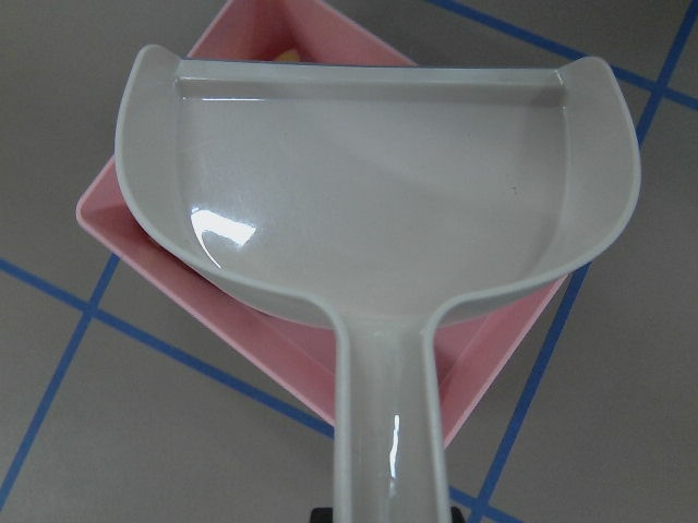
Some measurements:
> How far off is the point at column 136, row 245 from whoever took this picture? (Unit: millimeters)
around 413 mm
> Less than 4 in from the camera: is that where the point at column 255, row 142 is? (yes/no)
no
